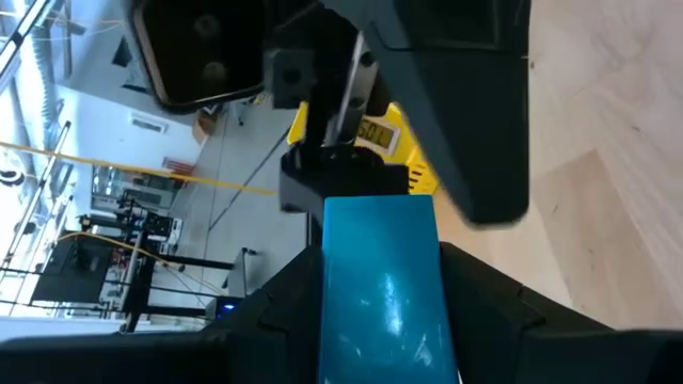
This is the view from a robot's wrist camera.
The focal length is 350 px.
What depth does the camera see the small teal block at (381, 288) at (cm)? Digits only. 9.1
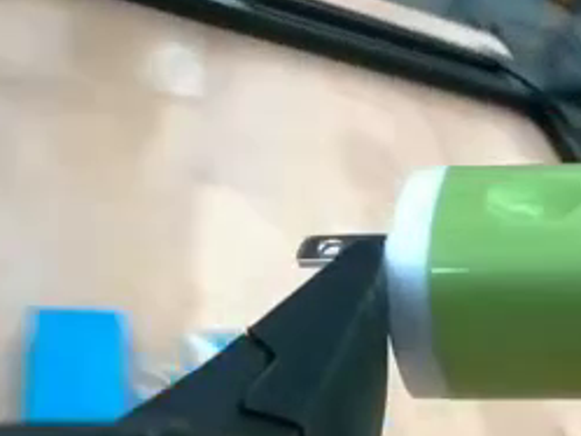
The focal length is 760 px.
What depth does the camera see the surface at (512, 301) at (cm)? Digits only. 9.0
